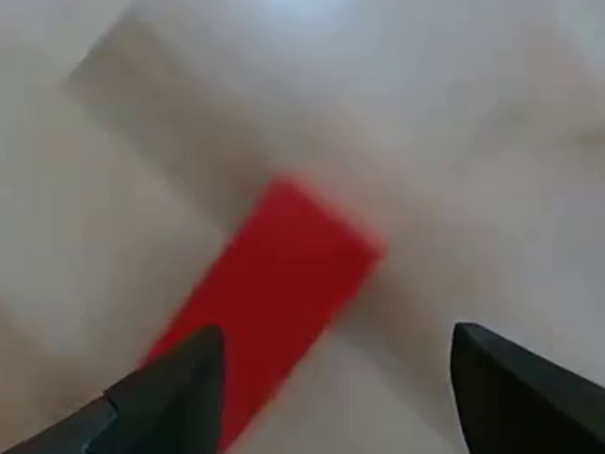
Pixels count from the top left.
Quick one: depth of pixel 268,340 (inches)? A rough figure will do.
approx. 5in
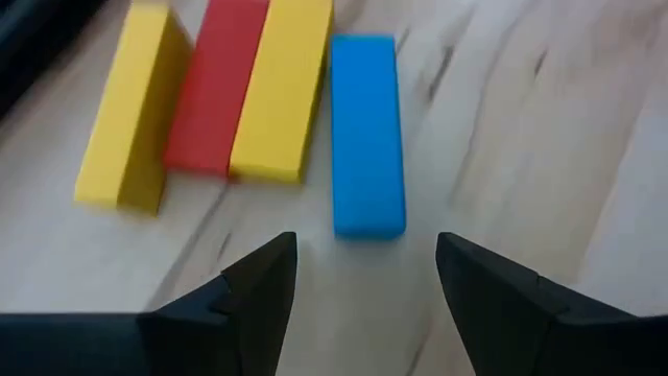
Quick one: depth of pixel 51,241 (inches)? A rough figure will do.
approx. 5in
